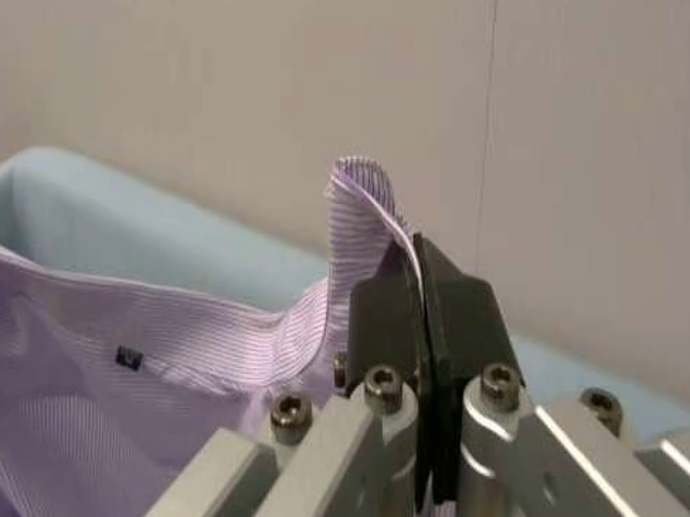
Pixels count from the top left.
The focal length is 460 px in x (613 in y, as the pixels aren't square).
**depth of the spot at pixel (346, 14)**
61.9cm.

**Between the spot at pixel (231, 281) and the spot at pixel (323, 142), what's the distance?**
23.6cm.

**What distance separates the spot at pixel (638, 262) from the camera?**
46.1cm.

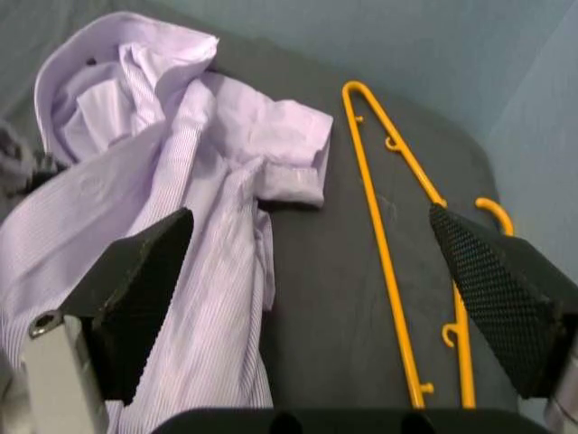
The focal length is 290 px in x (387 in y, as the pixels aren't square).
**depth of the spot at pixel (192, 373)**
16.5cm.

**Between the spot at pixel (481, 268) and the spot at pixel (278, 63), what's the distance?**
51.0cm.

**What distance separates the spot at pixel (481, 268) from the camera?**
9.0cm.

